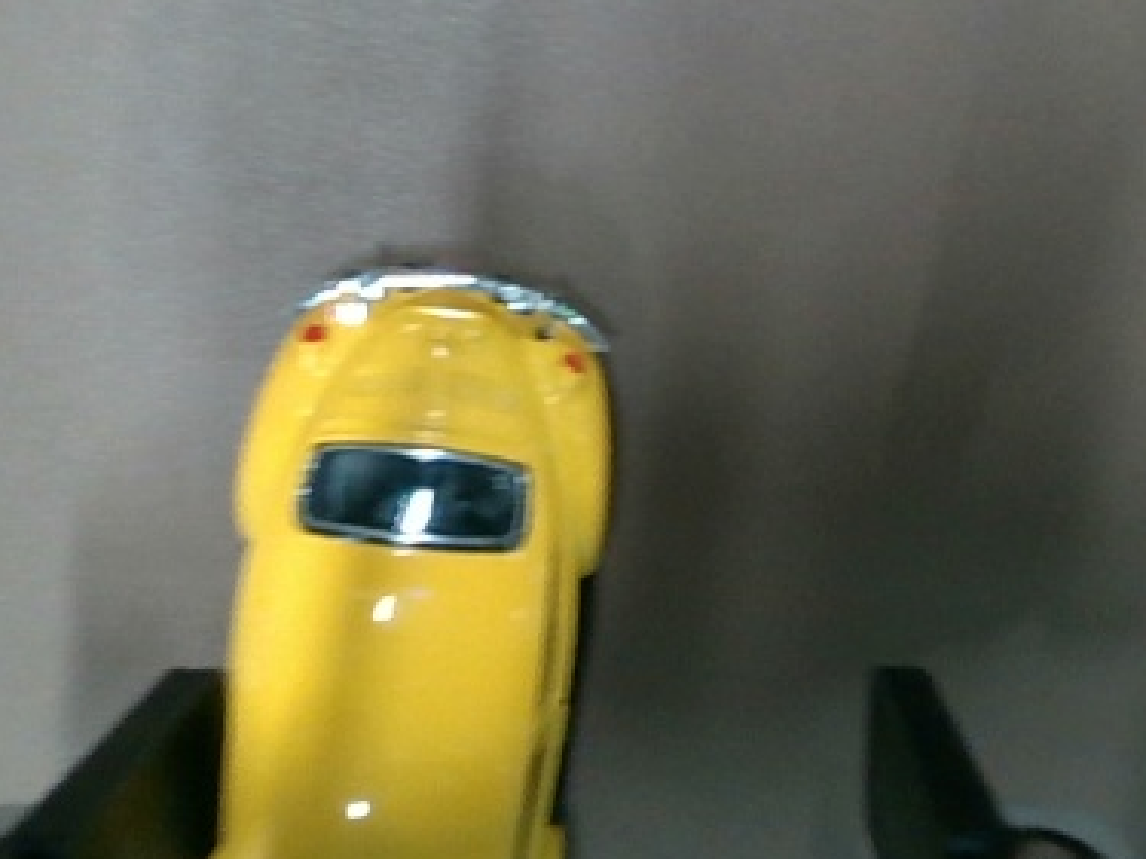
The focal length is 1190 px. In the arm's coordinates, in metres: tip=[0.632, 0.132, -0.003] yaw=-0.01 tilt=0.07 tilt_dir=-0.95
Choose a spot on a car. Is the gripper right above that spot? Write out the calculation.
Car: at (420, 643)
Going straight down, the gripper lands at: (552, 702)
Offset right in the image ≈ -0.013 m
Offset up in the image ≈ 0.023 m
Image right, in the arm's axes = (cos(yaw), sin(yaw)) = (cos(-0.01), sin(-0.01)) = (1.000, -0.010)
Image up, in the arm's axes = (-sin(yaw), cos(yaw)) = (0.010, 1.000)
Move = offset right · image right + offset up · image up = -0.013 · (1.000, -0.010) + 0.023 · (0.010, 1.000) = (-0.013, 0.023) m
New position = tip + move = (0.632, 0.132) + (-0.013, 0.023) = (0.619, 0.155) m
Distance to move = √((-0.013)² + 0.023²) = 0.026 m
Lined up (within 0.02 m)? 0.026 ≥ 0.02, so no
